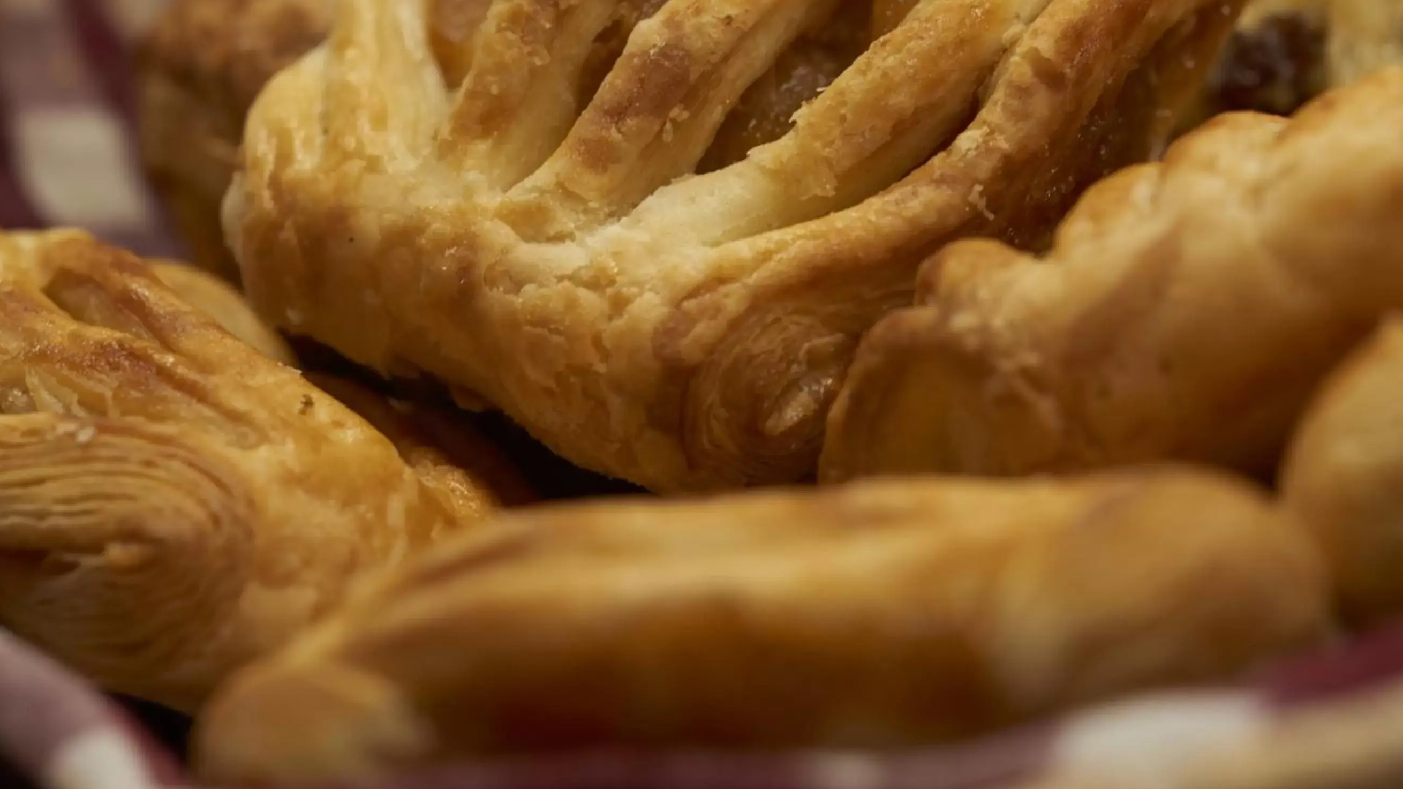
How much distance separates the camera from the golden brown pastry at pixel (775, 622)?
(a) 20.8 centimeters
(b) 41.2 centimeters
a
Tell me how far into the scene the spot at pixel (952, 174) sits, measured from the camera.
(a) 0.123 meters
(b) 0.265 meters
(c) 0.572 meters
b
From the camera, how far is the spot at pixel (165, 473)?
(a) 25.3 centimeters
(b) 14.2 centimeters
a
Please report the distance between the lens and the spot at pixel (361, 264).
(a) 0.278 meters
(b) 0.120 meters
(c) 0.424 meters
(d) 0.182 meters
a
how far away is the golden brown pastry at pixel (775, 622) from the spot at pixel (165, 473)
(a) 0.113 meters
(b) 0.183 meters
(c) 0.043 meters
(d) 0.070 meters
d
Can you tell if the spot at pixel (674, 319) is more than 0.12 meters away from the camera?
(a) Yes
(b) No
a
